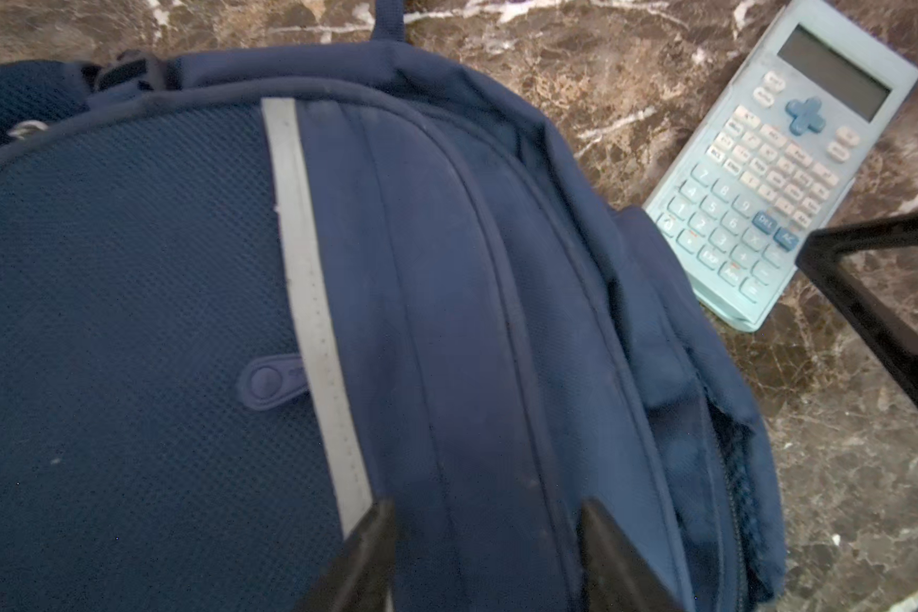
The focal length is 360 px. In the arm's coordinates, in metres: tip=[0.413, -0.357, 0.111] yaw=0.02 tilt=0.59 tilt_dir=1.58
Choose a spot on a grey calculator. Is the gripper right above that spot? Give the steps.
Grey calculator: pixel (758, 179)
Where the gripper would land: (480, 521)
Error right in the picture ≈ 0.149 m
Error up in the picture ≈ 0.128 m
Picture right, in the arm's axes = (cos(yaw), sin(yaw)) = (cos(0.02), sin(0.02)) = (1.000, 0.020)
Picture up, in the arm's axes = (-sin(yaw), cos(yaw)) = (-0.020, 1.000)
Move = error right * picture right + error up * picture up = 0.149 * (1.000, 0.020) + 0.128 * (-0.020, 1.000) = (0.146, 0.131) m
Goal = tip + move = (0.413, -0.357) + (0.146, 0.131) = (0.559, -0.226) m
Length of the move = sqrt(0.146^2 + 0.131^2) = 0.196 m
Lined up (within 0.02 m)? 0.196 >= 0.02, so no
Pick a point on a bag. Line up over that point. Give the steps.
Bag: pixel (519, 373)
Where the gripper would land: (480, 521)
Error right in the picture ≈ 0.010 m
Error up in the picture ≈ 0.037 m
Picture right, in the arm's axes = (cos(yaw), sin(yaw)) = (cos(0.02), sin(0.02)) = (1.000, 0.020)
Picture up, in the arm's axes = (-sin(yaw), cos(yaw)) = (-0.020, 1.000)
Move = error right * picture right + error up * picture up = 0.010 * (1.000, 0.020) + 0.037 * (-0.020, 1.000) = (0.009, 0.037) m
Goal = tip + move = (0.413, -0.357) + (0.009, 0.037) = (0.422, -0.320) m
Length of the move = sqrt(0.009^2 + 0.037^2) = 0.038 m
Lined up already (within 0.02 m)? 0.038 >= 0.02, so no
